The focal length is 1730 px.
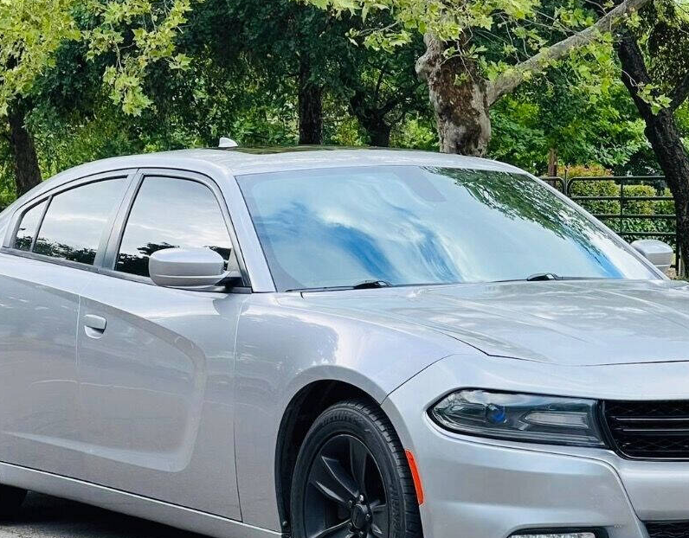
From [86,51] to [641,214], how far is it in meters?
9.93

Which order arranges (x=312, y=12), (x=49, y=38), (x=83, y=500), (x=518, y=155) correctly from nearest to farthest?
(x=83, y=500), (x=49, y=38), (x=312, y=12), (x=518, y=155)

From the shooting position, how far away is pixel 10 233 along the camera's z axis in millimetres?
8136

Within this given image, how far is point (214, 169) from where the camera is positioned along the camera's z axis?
687 centimetres

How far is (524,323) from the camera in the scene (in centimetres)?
548

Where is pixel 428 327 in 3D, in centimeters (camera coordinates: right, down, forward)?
(27, 18, 546)

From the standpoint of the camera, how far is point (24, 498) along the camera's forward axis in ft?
27.3

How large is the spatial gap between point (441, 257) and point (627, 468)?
161 centimetres

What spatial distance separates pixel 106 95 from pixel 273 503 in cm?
2586

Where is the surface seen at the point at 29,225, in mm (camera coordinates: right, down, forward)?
(-1449, -202, 8013)

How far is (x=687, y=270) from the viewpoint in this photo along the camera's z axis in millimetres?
26464

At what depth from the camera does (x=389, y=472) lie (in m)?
5.30

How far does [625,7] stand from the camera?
19.7 m

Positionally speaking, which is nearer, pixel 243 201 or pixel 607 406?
pixel 607 406

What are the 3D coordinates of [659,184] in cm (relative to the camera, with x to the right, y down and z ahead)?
(564, -151, 3071)

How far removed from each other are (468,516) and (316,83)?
24.7m

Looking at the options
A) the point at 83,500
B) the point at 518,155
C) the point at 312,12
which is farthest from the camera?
the point at 518,155

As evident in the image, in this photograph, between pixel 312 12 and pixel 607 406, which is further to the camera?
pixel 312 12

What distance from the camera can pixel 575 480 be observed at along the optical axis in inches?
197

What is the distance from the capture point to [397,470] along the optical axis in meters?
5.27

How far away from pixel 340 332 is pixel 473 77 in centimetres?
1476

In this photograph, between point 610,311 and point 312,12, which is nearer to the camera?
point 610,311

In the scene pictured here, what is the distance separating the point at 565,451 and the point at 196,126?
1191 inches
